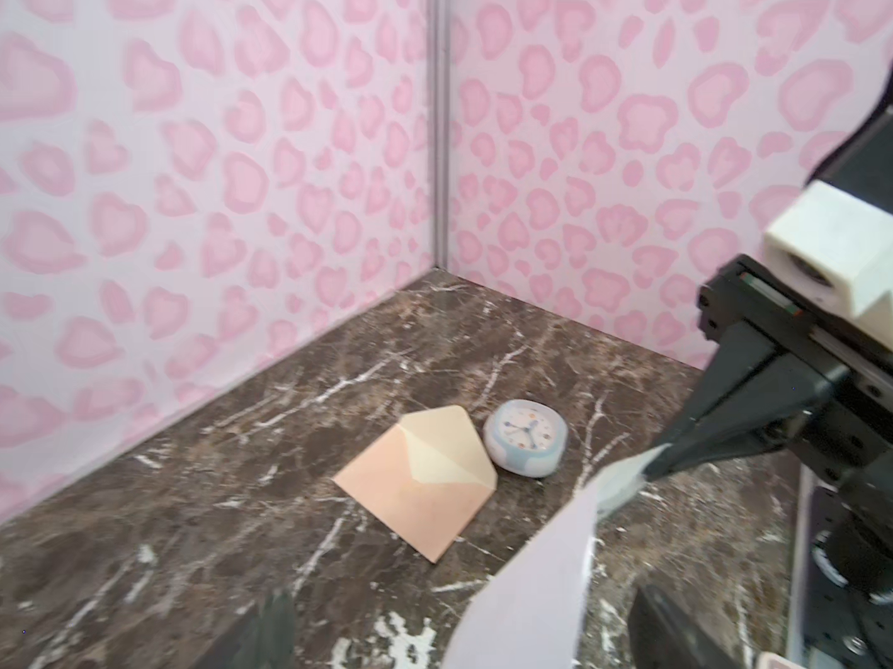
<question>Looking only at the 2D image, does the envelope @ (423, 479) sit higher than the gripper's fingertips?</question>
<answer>yes</answer>
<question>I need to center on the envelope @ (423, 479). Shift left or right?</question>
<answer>left</answer>
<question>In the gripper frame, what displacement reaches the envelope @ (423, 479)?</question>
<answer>4.0cm to the left / 25.6cm down / 34.1cm forward</answer>
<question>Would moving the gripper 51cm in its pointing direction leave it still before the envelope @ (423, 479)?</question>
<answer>no</answer>
